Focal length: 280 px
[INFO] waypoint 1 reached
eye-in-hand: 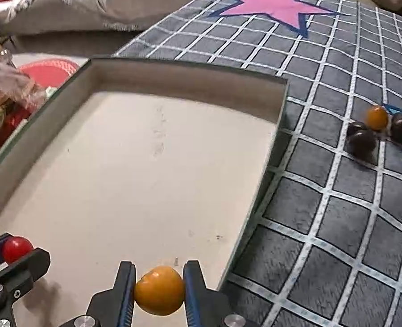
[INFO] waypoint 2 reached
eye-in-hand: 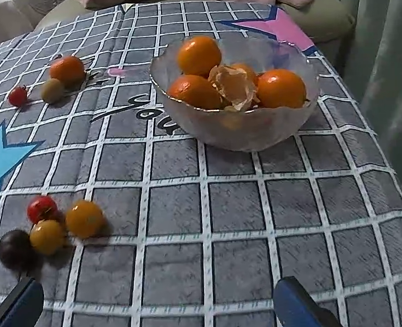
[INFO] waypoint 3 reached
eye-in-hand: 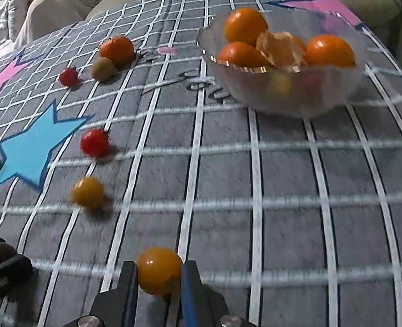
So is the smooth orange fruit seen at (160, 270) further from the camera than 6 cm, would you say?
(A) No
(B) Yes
(B) Yes
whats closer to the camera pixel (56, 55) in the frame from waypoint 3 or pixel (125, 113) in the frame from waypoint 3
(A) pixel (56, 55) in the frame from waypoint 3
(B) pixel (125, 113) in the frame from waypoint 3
(B) pixel (125, 113) in the frame from waypoint 3
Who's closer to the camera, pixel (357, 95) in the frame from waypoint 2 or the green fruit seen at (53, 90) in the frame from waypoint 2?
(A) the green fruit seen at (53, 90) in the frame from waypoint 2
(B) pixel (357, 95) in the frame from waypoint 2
(A) the green fruit seen at (53, 90) in the frame from waypoint 2
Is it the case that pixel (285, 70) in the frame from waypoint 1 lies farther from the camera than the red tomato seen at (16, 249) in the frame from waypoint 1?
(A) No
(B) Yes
(B) Yes
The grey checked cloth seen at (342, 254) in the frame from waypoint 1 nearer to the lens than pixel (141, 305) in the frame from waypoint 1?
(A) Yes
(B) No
(B) No
